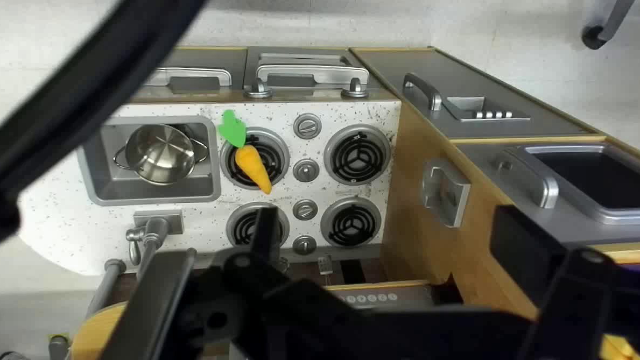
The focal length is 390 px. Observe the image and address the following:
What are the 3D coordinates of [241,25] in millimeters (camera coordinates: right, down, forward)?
(-230, -455, 1154)

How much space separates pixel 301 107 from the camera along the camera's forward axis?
0.718 metres

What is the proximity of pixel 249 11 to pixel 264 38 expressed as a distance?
3.29 inches

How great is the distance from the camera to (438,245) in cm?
61.6

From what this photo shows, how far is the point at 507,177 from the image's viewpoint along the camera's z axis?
0.519 metres

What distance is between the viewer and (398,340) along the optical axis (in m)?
0.077

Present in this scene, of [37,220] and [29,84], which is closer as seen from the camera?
[37,220]

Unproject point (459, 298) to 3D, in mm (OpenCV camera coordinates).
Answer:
(196, 168, 559)

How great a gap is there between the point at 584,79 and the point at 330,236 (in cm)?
116.8

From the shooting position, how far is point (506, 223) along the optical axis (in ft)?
0.497

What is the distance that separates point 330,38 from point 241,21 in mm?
269

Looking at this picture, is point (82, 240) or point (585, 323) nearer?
point (585, 323)

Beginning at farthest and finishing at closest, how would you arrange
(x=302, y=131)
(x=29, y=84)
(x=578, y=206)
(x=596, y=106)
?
1. (x=596, y=106)
2. (x=29, y=84)
3. (x=302, y=131)
4. (x=578, y=206)

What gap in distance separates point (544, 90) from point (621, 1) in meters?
0.329

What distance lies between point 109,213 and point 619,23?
1.566m

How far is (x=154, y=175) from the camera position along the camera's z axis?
767 mm

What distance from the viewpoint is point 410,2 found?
1.192 m

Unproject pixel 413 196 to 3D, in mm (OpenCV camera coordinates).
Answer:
(166, 30, 702)

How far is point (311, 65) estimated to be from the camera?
0.825 meters

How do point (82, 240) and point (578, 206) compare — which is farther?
point (82, 240)

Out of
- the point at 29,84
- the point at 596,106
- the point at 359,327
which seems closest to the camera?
the point at 359,327

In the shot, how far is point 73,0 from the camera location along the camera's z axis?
3.515 ft

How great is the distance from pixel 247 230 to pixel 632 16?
4.708ft
